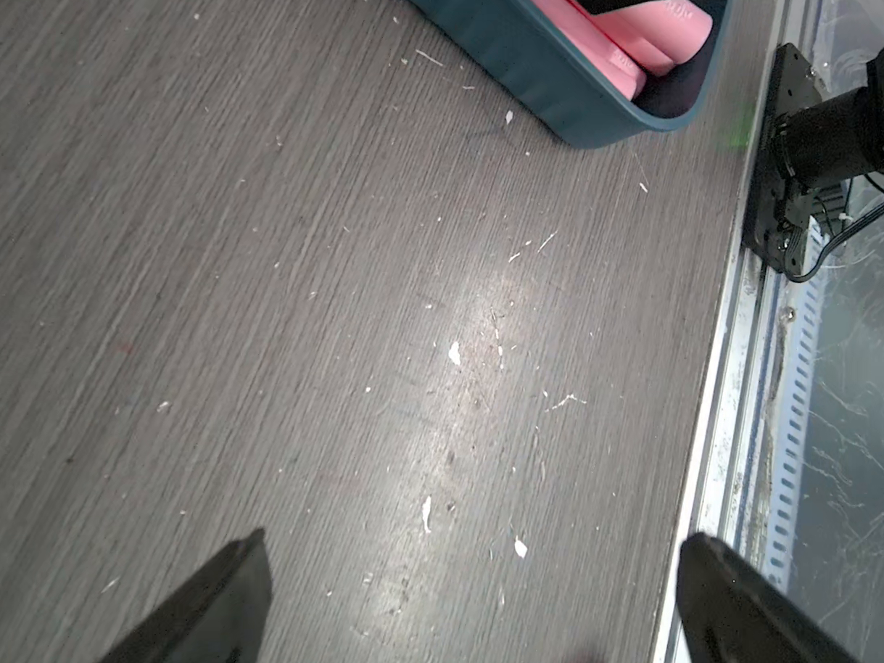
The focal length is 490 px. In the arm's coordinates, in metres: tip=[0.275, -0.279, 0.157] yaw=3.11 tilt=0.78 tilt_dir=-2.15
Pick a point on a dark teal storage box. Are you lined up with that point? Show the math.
Dark teal storage box: pixel (478, 17)
Spot straight below the gripper: (321, 465)
Error right in the picture ~ 0.060 m
Error up in the picture ~ 0.204 m
Picture right, in the arm's axes = (cos(yaw), sin(yaw)) = (cos(3.11), sin(3.11)) = (-1.000, 0.032)
Picture up, in the arm's axes = (-sin(yaw), cos(yaw)) = (-0.032, -1.000)
Move = error right * picture right + error up * picture up = 0.060 * (-1.000, 0.032) + 0.204 * (-0.032, -1.000) = (-0.067, -0.202) m
New position = tip + move = (0.275, -0.279) + (-0.067, -0.202) = (0.208, -0.481) m
Length of the move = sqrt((-0.067)**2 + (-0.202)**2) = 0.213 m
Lined up (within 0.02 m)? 0.213 >= 0.02, so no
